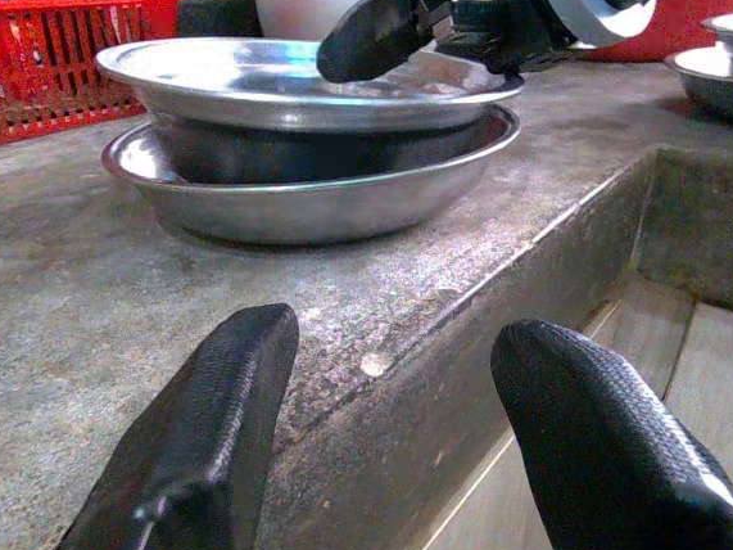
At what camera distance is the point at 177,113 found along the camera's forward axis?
0.531ft

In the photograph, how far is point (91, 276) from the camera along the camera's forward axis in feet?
0.58

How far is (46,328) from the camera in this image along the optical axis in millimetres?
149

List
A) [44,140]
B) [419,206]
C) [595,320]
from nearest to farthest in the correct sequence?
[419,206], [595,320], [44,140]

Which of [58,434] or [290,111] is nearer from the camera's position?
[58,434]

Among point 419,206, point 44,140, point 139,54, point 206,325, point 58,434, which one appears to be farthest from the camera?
point 44,140

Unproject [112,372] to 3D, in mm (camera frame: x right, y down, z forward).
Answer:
(-64, 24, 130)

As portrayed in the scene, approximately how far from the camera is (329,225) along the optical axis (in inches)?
6.65

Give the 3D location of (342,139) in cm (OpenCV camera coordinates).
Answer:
(-0.8, -4.2, 16.2)

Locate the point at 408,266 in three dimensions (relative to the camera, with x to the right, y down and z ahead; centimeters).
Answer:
(1.4, -0.3, 17.2)

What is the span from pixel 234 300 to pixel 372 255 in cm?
5.0

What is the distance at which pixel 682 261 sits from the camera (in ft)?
0.95

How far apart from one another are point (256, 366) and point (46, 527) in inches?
2.14

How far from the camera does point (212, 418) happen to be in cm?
6.3

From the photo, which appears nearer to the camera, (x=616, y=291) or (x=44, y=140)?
(x=616, y=291)

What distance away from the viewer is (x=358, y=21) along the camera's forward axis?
0.22 m

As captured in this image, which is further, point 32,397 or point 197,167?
point 197,167

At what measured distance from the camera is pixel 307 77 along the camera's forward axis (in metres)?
0.27

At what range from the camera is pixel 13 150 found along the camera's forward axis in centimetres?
33.9

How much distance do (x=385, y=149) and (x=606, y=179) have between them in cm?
12.2

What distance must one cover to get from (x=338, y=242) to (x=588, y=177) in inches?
5.00

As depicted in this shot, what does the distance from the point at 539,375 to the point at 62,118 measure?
0.41m

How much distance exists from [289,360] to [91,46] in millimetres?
371
